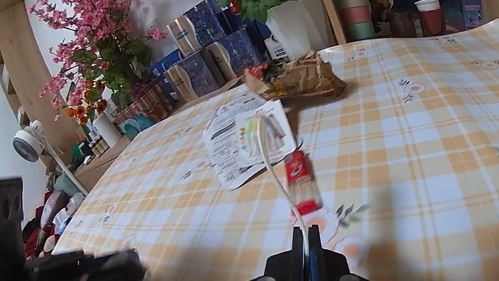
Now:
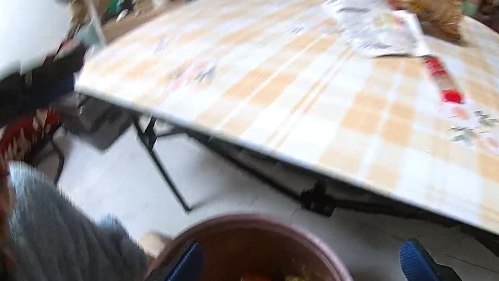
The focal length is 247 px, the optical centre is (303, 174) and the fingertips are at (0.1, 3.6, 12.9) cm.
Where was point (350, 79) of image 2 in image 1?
[213, 233]
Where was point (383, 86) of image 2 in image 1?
[238, 229]
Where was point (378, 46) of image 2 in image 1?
[241, 171]
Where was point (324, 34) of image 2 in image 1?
[205, 173]
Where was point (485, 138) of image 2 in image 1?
[342, 249]
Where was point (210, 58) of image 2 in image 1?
[132, 233]
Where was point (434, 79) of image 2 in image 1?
[291, 189]
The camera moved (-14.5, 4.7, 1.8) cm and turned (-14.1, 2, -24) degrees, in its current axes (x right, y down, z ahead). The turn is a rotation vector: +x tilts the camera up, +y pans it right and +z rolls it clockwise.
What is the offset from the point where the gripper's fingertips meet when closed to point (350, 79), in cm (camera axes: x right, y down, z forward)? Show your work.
Same point in image 1: (213, 233)
Lens distortion: too large to triangulate
Depth by eye ≈ 20.8 cm
Right of the camera ≈ 4.2 cm
Down from the camera ≈ -8.5 cm
Offset = (right, down, depth) − fingertips = (4.2, -8.5, 20.8) − (0.1, 3.6, 12.9) = (4.1, -12.1, 7.9) cm
Is that point where the fingertips would close? no
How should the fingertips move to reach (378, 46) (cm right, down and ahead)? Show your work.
Same point in image 1: (241, 171)
Lens distortion: too large to triangulate
Depth by eye ≈ 24.5 cm
Right of the camera ≈ 8.5 cm
Down from the camera ≈ -14.5 cm
Offset = (right, down, depth) − fingertips = (8.5, -14.5, 24.5) − (0.1, 3.6, 12.9) = (8.4, -18.1, 11.6) cm
Is that point where the fingertips would close? no
